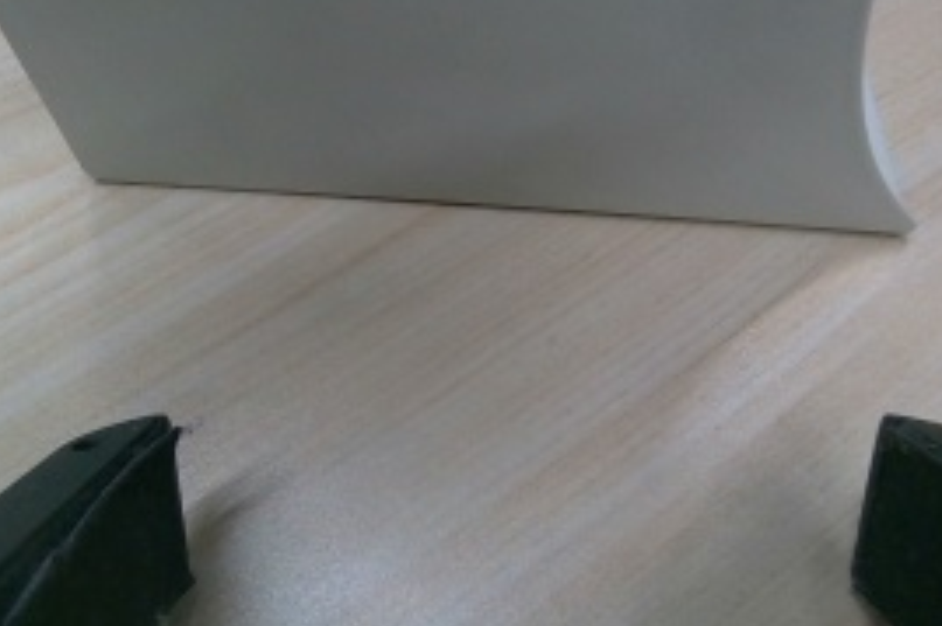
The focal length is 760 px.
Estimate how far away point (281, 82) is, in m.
0.12
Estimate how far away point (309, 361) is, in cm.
11.9
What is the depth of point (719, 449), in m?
0.11
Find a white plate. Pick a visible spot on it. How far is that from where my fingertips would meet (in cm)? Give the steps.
Where the fingertips would meet: pixel (506, 452), depth ≈ 11.4 cm
White plate: pixel (453, 89), depth ≈ 11.5 cm
Forward = object depth − fingertip depth = 11.5 − 11.4 = 0.1 cm
Right of the fingertips ≈ -0.8 cm
Down from the fingertips ≈ -5.5 cm
Distance = √(forward² + right² + down²) = √(0.1² + (-0.8)² + (-5.5)²) = 5.6 cm
